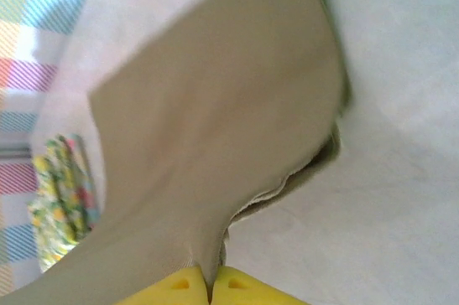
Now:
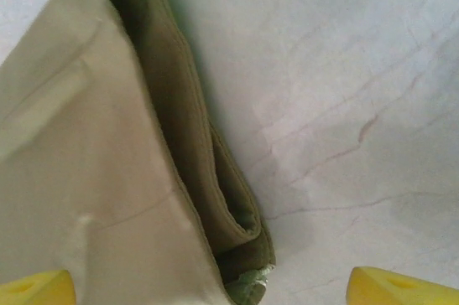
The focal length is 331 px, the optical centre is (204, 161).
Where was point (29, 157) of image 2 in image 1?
[187, 131]
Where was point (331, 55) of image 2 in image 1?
[456, 77]
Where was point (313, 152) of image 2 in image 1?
[432, 139]
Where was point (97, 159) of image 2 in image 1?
[257, 134]
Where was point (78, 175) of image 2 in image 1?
[233, 145]
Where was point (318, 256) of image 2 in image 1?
[424, 213]
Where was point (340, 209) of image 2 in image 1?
[447, 178]
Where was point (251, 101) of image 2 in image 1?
[388, 103]
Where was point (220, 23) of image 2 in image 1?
[374, 51]
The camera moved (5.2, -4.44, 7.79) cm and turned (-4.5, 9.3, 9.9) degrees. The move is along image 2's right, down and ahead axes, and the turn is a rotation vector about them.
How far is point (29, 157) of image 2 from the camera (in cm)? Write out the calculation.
Match in image 1: (187, 131)
Lens distortion: small
With the camera's turn undone = (187, 131) rotated by (4.5, -9.3, -9.9) degrees = (125, 112)
Parallax in x = 125 − 29 = 96 px
Pixels from centre = 125 − 204 = -79 px
Depth = (focal length × move right − pixels from centre × move ahead) ÷ parallax = (331 × 5.2 − (-79) × 7.79) ÷ 96 = (1721.2 − (-615.41)) ÷ 96 = 2336.61 ÷ 96 = 24.3 cm
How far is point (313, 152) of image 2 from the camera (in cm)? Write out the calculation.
Match in image 1: (432, 139)
Lens distortion: small
With the camera's turn undone = (432, 139) rotated by (4.5, -9.3, -9.9) degrees = (354, 84)
Parallax in y = 84 − 152 = -68 px
Pixels from centre = 84 − 161 = -77 px
Depth = (focal length × move down − pixels from centre × move ahead) ÷ parallax = (331 × (-4.44) − (-77) × 7.79) ÷ (-68) = (-1469.64 − (-599.83)) ÷ (-68) = -869.81 ÷ (-68) = 12.8 cm
